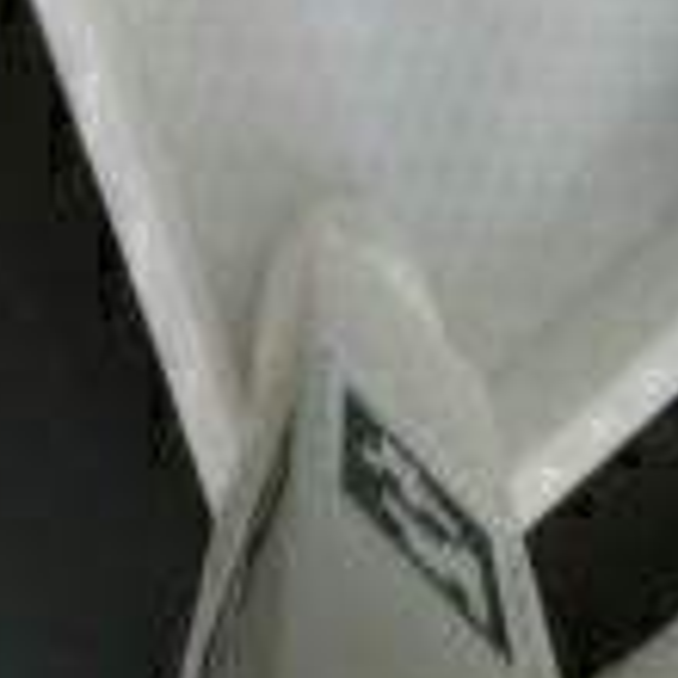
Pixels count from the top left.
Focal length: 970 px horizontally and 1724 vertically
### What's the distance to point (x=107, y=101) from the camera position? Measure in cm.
15.5 cm.

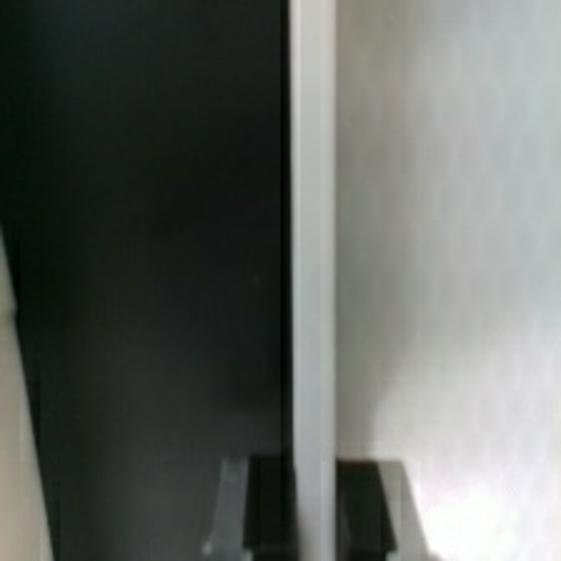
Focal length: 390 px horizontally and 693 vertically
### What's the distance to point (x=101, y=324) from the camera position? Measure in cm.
10.8 cm.

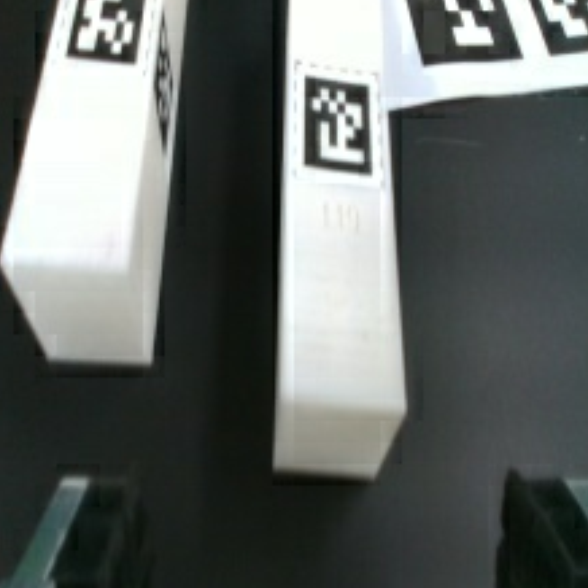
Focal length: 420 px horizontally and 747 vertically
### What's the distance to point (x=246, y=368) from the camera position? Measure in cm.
13.3 cm.

